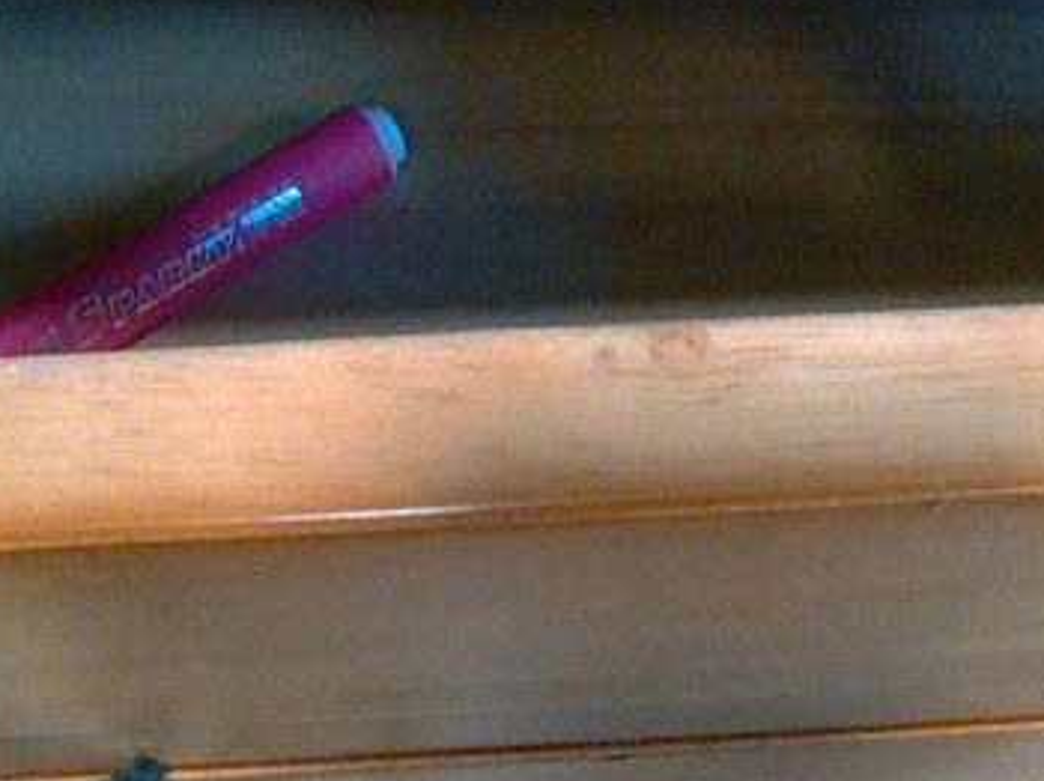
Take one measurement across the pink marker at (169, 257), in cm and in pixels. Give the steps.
True span ≈ 1.5 cm
Opposite edges: (150, 225), (196, 302)
Span in pixels = √((196 − 150)² + (302 − 225)²) = 90 px
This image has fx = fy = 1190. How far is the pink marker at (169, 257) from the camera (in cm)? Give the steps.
Depth = focal length × true span / span in pixels = 1190 × 1.5 / 90 = 19.8 cm
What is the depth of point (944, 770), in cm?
10.3
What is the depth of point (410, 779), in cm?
10.3
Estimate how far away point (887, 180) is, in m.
0.22
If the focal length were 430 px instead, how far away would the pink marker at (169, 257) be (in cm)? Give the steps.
Depth = focal length × true span / span in pixels = 430 × 1.5 / 90 = 7.2 cm
